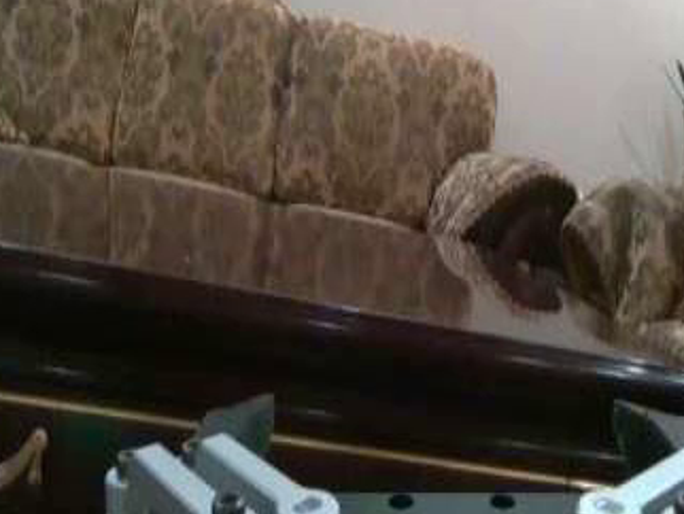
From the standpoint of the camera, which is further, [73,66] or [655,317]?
[73,66]

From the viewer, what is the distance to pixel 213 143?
240.4 cm

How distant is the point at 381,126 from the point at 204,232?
160.4 cm

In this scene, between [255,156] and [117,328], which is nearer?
[117,328]

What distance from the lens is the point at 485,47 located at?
2.786 metres

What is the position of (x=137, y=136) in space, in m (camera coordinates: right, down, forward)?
(-0.691, -0.309, 2.387)

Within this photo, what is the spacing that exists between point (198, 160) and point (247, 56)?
33.8 cm

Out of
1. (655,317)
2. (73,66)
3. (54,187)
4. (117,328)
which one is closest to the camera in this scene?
(117,328)

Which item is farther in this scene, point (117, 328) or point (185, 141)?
point (185, 141)

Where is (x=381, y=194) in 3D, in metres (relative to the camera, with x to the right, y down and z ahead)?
(0.141, -0.167, 2.419)

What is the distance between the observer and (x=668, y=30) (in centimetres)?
282.3

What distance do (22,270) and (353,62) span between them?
1.923 m

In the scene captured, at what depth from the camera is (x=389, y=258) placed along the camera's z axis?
39.96 inches

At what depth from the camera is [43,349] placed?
655 millimetres

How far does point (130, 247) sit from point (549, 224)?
140.8 centimetres

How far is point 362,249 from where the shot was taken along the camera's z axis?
1015 millimetres

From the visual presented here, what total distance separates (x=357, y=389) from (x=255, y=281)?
0.125 m

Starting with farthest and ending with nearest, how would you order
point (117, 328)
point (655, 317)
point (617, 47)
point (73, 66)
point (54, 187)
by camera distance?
point (617, 47), point (73, 66), point (655, 317), point (54, 187), point (117, 328)

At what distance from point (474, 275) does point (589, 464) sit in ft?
1.103

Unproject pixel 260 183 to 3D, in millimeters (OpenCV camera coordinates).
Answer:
(-272, -188, 2353)

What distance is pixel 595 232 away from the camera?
1653 mm

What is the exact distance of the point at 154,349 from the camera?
25.67 inches

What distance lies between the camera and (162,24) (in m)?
2.439
